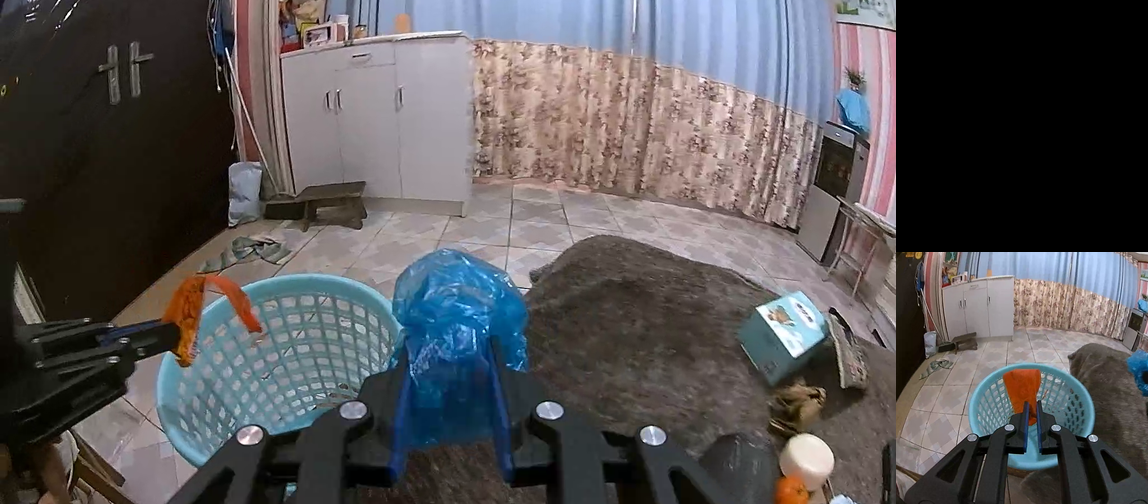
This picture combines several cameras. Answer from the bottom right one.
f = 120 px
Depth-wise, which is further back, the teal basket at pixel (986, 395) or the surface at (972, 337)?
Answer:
surface at (972, 337)
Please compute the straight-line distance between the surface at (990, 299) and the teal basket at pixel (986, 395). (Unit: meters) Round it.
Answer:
1.43
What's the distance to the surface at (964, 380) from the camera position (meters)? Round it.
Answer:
1.01
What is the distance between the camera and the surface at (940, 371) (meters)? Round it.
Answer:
1.11
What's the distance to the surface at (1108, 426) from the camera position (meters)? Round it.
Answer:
0.17
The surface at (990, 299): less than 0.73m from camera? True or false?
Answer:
false
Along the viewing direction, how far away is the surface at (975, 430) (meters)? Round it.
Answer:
0.17
